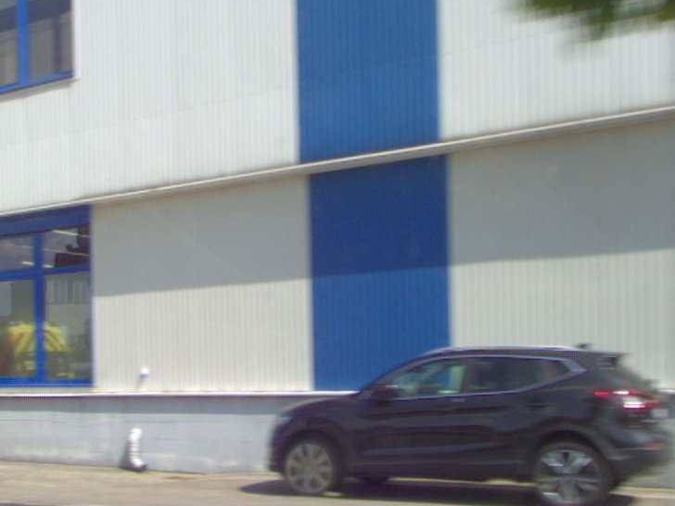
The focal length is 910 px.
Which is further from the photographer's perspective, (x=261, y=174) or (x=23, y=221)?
(x=23, y=221)

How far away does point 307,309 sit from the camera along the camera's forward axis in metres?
12.9

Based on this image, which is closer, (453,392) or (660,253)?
(453,392)

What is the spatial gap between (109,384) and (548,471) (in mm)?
7559

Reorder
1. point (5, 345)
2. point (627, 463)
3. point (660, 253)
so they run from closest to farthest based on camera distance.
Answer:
point (627, 463) < point (660, 253) < point (5, 345)

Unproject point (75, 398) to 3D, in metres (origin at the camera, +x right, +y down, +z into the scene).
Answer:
(-4.28, 2.27, 14.34)

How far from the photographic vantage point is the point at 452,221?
39.8 feet

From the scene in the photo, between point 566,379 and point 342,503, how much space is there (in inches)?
102

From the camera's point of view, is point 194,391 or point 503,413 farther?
point 194,391

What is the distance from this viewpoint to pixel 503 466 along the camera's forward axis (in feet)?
30.3

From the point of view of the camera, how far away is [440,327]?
39.6 feet

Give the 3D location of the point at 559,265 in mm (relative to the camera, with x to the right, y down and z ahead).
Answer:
(2606, 179, 11542)

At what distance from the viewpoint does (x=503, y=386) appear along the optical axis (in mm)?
10748

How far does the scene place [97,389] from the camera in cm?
1419

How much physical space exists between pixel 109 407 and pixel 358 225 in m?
4.90

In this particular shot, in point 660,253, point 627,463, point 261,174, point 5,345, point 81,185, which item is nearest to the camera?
point 627,463

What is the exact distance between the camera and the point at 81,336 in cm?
1453

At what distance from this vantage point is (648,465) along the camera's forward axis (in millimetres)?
8872

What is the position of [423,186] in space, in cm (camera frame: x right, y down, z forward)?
(106, -80, 1233)

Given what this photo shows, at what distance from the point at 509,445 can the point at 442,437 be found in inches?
26.3

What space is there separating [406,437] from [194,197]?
5.69 meters

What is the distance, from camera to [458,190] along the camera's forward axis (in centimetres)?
1215

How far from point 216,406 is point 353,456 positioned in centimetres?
383
